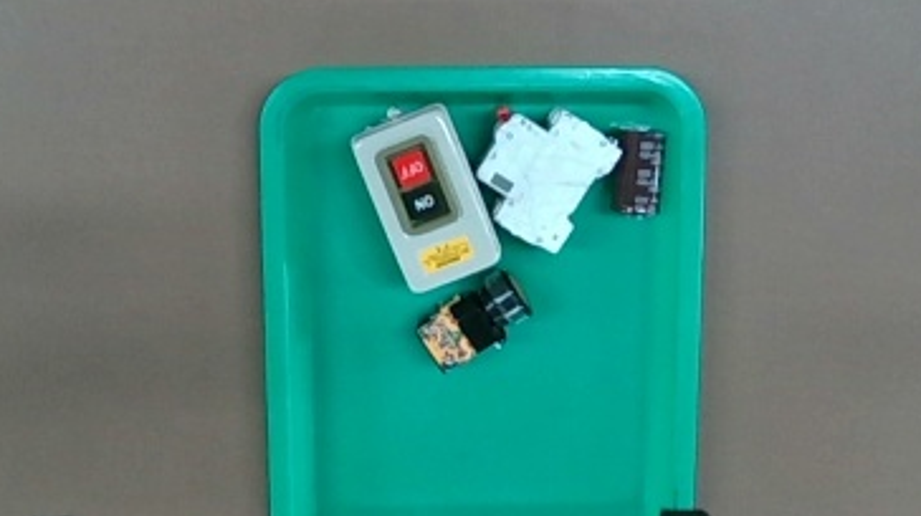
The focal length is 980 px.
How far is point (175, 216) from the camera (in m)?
0.61
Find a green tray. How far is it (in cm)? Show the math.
Position in the image: (519, 469)
Edges: (266, 331), (697, 331)
Size in the image = 697 - 266 = 431 px
Actual size ≈ 26.6 cm
Depth = focal length * actual size / size in the image = 980 * 26.6 / 431 = 60.5 cm
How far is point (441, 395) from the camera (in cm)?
62.6
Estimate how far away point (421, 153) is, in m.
0.56
